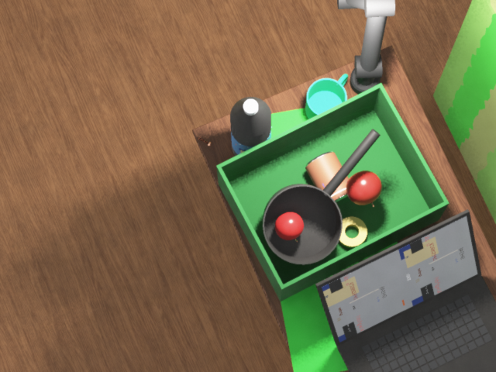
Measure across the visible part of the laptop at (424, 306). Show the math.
Actual size ≈ 36.5 cm
Edge pixels: (332, 333), (488, 288)
Size in pixels = sqrt((488 - 332)^2 + (333 - 288)^2) = 162 px
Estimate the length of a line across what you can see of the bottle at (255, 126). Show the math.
Actual size ≈ 8.3 cm
Edge pixels: (231, 126), (270, 126)
Size in pixels = 270 - 231 = 39 px
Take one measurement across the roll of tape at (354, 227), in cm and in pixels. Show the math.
Actual size ≈ 7.0 cm
Edge pixels: (351, 247), (356, 217)
Size in pixels = sqrt((356 - 351)^2 + (247 - 217)^2) = 30 px
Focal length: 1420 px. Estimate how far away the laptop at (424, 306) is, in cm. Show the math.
Depth = focal length * actual size / size in pixels = 1420 * 36.5 / 162 = 319.9 cm
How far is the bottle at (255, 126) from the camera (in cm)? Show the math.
Depth = focal length * actual size / size in pixels = 1420 * 8.3 / 39 = 302.2 cm
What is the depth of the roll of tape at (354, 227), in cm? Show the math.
Depth = focal length * actual size / size in pixels = 1420 * 7.0 / 30 = 331.3 cm
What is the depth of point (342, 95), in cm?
320.2
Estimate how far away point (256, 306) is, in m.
3.84
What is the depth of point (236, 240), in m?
3.88
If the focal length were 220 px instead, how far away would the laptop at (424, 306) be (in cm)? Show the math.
Depth = focal length * actual size / size in pixels = 220 * 36.5 / 162 = 49.6 cm
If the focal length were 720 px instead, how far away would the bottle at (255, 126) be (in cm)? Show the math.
Depth = focal length * actual size / size in pixels = 720 * 8.3 / 39 = 153.2 cm
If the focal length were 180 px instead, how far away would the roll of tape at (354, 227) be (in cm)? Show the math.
Depth = focal length * actual size / size in pixels = 180 * 7.0 / 30 = 42.0 cm
